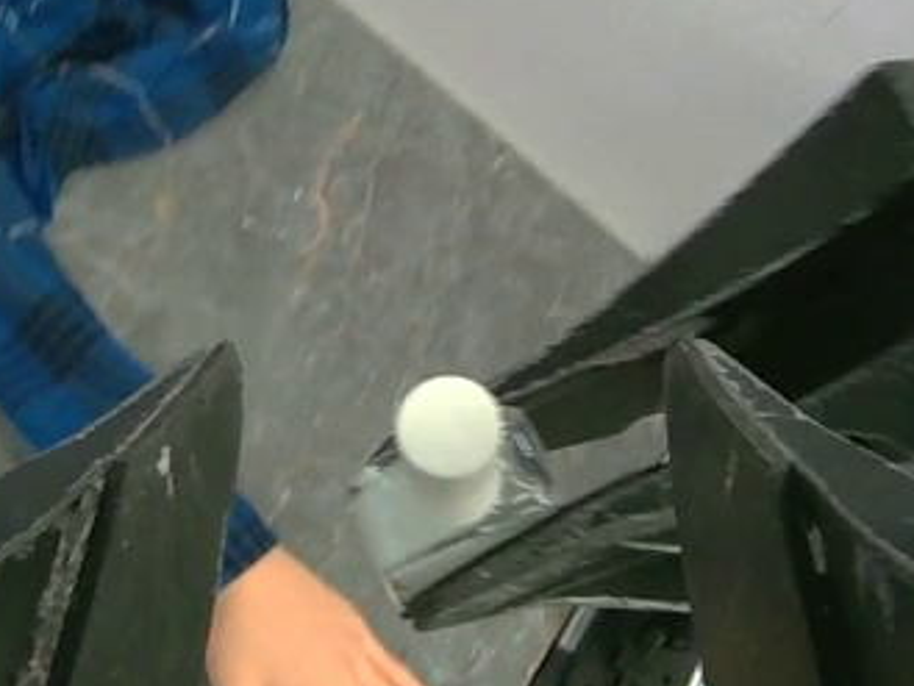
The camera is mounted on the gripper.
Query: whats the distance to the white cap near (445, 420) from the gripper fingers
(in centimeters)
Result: I'd put it at 1.6 cm.
